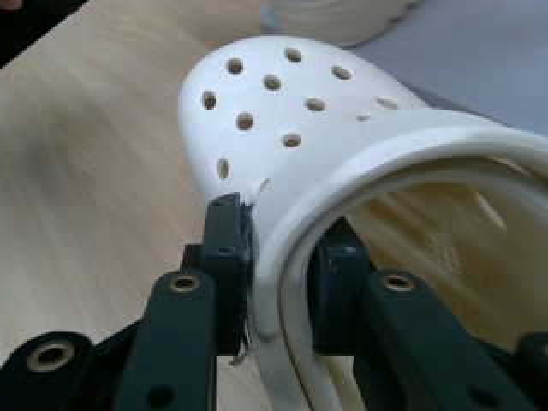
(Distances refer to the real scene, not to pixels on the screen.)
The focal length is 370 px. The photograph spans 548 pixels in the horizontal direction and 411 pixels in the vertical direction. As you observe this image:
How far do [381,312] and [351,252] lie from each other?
14 millimetres

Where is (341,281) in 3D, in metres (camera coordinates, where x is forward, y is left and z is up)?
(0.076, -0.013, -0.015)

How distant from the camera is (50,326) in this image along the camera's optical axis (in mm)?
220

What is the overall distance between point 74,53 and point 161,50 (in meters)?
0.121

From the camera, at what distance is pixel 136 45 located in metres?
0.356

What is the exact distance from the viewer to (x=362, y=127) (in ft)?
0.279

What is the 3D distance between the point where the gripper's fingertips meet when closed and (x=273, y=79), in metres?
0.066

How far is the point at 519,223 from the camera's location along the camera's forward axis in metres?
0.100

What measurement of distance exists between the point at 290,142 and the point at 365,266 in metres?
0.054

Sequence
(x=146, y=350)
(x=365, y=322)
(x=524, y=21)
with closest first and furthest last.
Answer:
(x=146, y=350) < (x=365, y=322) < (x=524, y=21)

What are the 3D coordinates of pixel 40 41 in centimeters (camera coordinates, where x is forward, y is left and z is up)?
(42.3, 28.3, 19.9)

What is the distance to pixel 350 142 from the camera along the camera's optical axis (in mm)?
82

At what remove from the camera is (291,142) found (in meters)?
0.117

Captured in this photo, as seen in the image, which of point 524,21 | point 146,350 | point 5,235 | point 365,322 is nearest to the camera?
point 146,350

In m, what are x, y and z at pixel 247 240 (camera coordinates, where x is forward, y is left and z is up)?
(0.084, 0.006, -0.008)

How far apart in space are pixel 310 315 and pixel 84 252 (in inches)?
8.25

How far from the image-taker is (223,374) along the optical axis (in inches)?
7.11

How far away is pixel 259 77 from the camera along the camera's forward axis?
5.75 inches

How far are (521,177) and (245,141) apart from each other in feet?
0.239

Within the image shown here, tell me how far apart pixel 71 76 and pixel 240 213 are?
0.362 m

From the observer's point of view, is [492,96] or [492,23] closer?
[492,96]

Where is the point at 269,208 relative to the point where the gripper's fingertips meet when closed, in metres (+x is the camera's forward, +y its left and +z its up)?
(-0.028, -0.001, 0.006)

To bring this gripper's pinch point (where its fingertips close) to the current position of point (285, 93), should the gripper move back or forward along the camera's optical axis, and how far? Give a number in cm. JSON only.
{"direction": "forward", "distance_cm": 2.1}

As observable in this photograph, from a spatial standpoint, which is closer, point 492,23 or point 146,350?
point 146,350

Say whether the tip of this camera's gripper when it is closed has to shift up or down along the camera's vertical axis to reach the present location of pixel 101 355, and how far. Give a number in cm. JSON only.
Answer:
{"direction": "down", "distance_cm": 1.9}

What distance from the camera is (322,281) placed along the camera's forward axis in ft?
0.252

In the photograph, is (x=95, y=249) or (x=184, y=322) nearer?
(x=184, y=322)
